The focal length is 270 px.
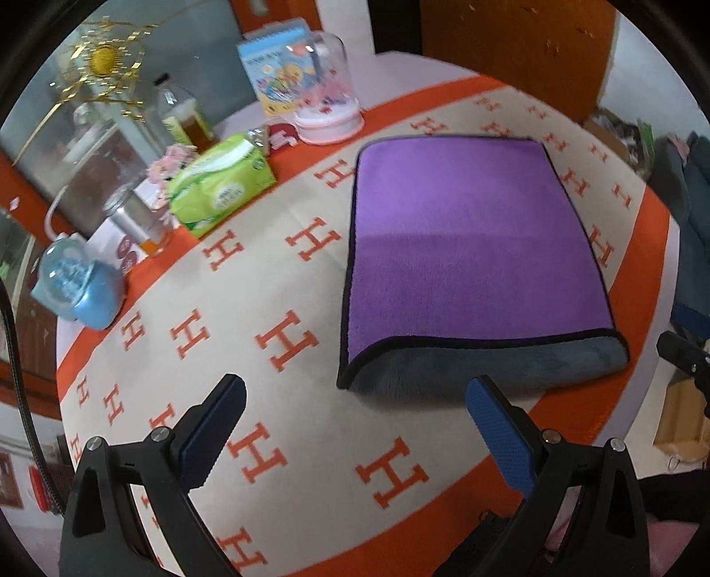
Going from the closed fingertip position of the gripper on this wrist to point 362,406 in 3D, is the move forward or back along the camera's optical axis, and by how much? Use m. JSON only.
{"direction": "forward", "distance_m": 0.083}

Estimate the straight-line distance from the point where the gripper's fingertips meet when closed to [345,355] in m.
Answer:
0.10

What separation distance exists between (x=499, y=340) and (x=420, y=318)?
72 mm

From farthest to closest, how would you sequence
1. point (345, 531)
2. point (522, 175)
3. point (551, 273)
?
point (522, 175)
point (551, 273)
point (345, 531)

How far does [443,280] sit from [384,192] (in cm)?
12.6

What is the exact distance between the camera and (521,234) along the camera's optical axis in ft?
0.82

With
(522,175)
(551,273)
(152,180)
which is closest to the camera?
(551,273)

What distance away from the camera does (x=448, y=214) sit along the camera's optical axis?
27.1 centimetres

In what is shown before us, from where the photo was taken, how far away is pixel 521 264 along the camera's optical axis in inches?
9.31

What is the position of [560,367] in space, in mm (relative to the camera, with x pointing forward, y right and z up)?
(183, 181, -58)

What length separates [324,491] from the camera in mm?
187

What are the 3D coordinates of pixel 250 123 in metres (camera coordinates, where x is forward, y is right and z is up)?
(0.445, -0.208, 0.361)

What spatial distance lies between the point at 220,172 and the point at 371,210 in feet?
0.62

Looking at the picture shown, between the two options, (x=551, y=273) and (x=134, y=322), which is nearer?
(x=551, y=273)

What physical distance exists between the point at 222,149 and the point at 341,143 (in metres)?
0.17

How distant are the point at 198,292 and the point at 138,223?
147mm

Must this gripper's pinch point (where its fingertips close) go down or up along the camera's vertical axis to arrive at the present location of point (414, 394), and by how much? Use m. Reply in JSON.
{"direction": "down", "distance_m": 0.036}

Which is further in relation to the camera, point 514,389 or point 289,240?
point 289,240

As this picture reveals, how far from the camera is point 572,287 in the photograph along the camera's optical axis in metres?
0.22

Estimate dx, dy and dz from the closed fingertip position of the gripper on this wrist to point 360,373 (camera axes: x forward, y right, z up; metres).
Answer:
(0.061, 0.006, -0.017)

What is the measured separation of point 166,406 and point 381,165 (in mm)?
383

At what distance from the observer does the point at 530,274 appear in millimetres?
231

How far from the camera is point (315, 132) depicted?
13.52 inches

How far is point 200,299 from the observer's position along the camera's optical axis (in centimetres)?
28.0

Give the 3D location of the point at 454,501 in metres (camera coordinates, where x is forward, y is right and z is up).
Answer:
(0.168, 0.083, -0.164)

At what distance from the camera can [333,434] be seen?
20.7 centimetres

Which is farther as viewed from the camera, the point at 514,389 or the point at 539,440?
the point at 514,389
